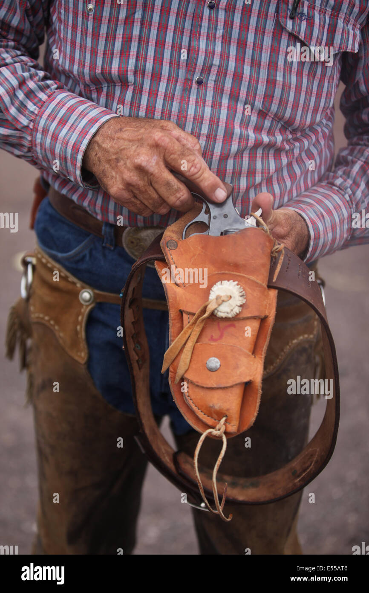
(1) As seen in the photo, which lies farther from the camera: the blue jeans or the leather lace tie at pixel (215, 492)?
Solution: the blue jeans
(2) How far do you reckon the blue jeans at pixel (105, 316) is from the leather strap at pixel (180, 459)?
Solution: 215 millimetres
